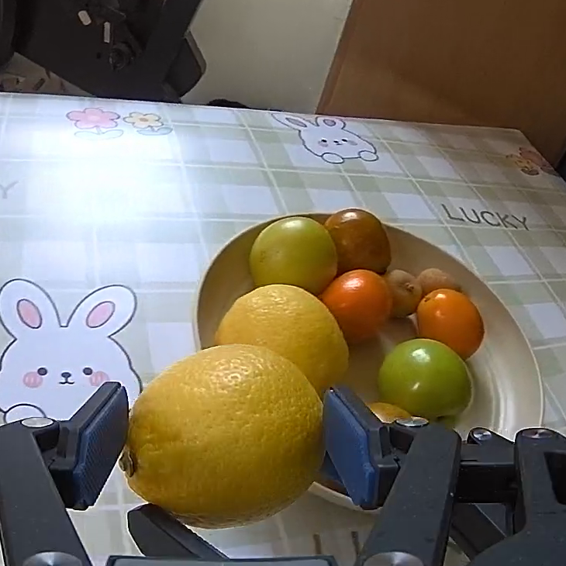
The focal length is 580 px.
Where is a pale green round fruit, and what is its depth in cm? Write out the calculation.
Location: (292, 251)
Edge pixels: (252, 248), (337, 258)
Size in pixels = sqrt((337 - 252)^2 + (258 - 248)^2) = 86 px
Real size ≈ 4.4 cm
Depth = focal length * real size / size in pixels = 580 * 4.4 / 86 = 29.7 cm
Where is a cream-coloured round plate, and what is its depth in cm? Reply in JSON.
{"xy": [507, 395], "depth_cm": 28.2}
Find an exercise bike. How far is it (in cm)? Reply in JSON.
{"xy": [115, 41], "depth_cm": 101.9}
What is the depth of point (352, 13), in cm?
60.0
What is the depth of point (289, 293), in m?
0.247
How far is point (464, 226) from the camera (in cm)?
41.8
